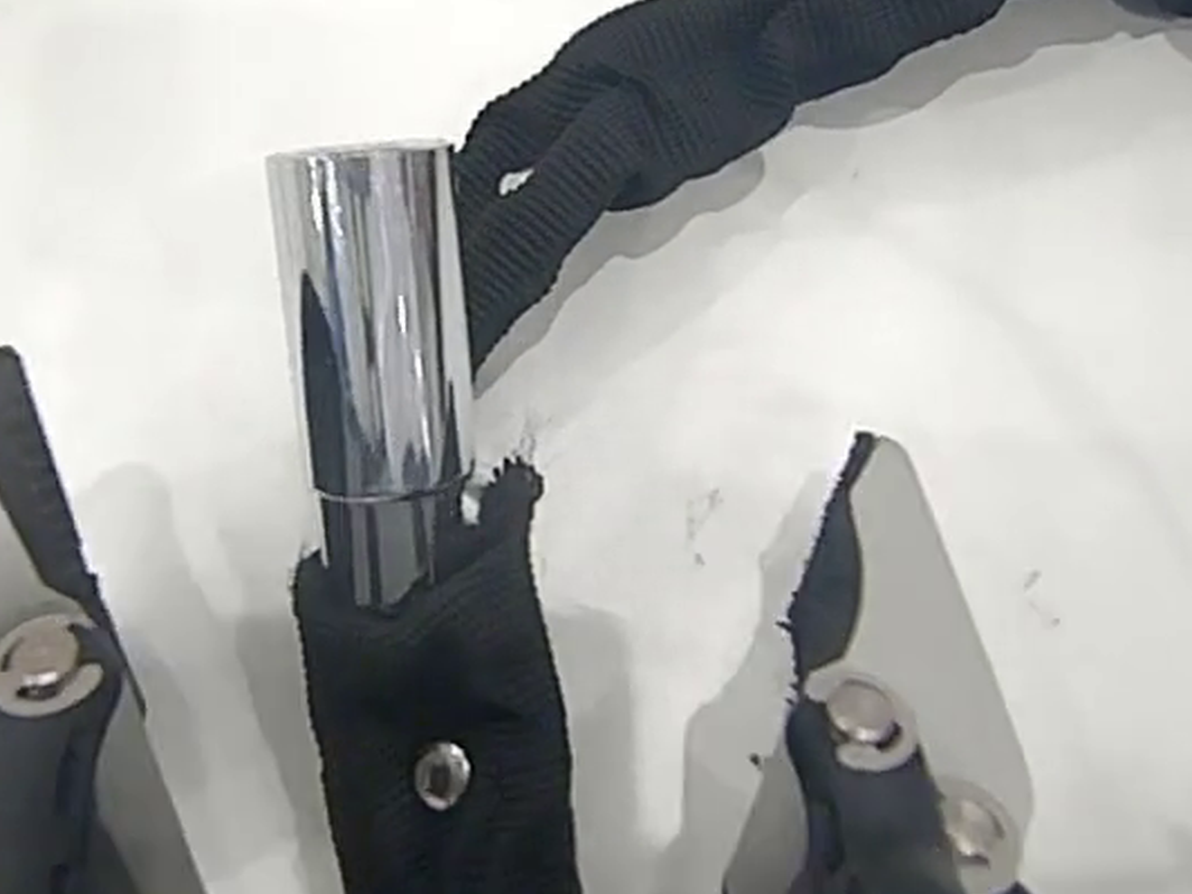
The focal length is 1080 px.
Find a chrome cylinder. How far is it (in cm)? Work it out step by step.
Position in the image: (368, 245)
Edge pixels: (356, 146), (402, 596)
Size in the image = sqrt((402 - 356)^2 + (596 - 146)^2) = 452 px
True size ≈ 4.6 cm
Depth = focal length * true size / size in the image = 1080 * 4.6 / 452 = 11.0 cm
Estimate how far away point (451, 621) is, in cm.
11.3
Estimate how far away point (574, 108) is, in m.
0.136
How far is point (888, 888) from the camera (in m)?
0.073
